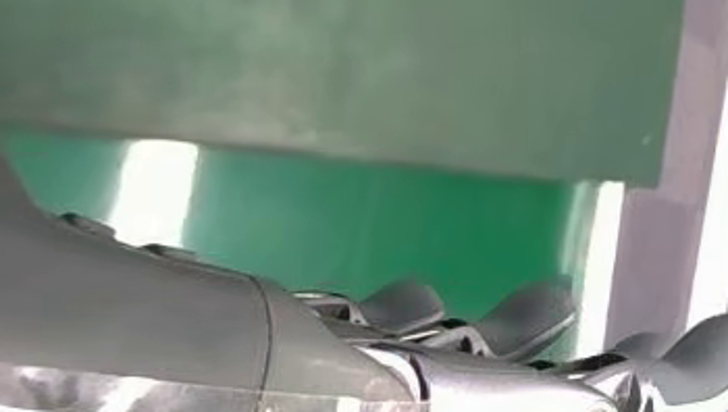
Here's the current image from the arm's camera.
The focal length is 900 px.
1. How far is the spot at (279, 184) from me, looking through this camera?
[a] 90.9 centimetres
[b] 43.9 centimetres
[b] 43.9 centimetres
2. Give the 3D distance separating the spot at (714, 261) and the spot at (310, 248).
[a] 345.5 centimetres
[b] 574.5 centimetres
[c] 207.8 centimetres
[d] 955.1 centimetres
[c] 207.8 centimetres
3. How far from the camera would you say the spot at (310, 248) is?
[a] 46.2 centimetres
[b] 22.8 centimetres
[a] 46.2 centimetres
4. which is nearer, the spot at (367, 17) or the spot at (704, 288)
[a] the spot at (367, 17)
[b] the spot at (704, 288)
[a] the spot at (367, 17)
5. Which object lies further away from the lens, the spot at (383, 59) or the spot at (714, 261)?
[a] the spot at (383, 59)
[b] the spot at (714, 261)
[b] the spot at (714, 261)
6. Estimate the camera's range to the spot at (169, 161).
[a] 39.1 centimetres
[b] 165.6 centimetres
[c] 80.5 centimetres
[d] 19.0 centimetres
[a] 39.1 centimetres
